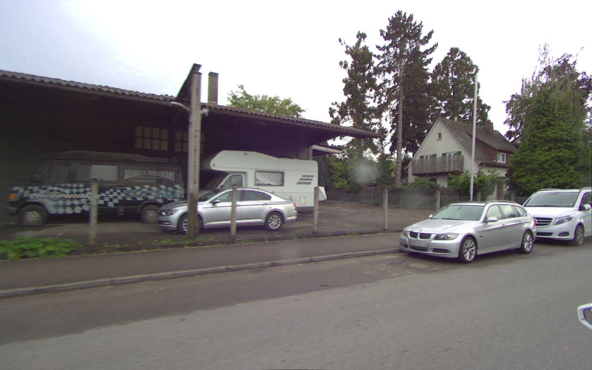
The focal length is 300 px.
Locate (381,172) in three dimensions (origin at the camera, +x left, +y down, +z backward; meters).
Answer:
(-14.06, -2.37, -51.33)

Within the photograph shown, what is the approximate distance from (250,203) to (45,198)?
6428 mm

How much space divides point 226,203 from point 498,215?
7831 millimetres

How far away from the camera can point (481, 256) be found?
7.51 metres

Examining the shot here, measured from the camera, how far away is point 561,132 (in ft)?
60.6

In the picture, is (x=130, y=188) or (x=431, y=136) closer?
(x=130, y=188)

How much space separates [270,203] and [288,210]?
0.69 metres

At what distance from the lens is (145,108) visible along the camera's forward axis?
13270 millimetres

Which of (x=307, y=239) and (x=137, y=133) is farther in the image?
(x=137, y=133)

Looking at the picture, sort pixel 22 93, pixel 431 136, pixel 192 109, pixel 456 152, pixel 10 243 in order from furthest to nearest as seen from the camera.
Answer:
pixel 431 136 → pixel 456 152 → pixel 22 93 → pixel 192 109 → pixel 10 243

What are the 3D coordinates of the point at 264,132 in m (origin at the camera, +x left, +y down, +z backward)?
(1.79, -2.75, -15.95)

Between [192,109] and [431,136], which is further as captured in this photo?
[431,136]

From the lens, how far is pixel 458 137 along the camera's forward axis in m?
31.8

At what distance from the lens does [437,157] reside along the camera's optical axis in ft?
106

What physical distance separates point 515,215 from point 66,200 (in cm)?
1369

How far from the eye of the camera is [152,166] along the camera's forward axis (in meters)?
11.2

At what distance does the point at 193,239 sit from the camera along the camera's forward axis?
8017 millimetres

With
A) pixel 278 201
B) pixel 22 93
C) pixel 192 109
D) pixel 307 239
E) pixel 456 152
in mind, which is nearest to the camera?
pixel 192 109

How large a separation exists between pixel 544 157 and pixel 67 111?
2495 centimetres

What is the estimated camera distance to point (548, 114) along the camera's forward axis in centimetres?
1897

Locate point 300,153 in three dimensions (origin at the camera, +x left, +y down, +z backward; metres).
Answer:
(-0.12, -1.84, -17.09)

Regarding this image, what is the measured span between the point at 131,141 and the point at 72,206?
3.92m

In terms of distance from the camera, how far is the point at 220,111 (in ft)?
32.2
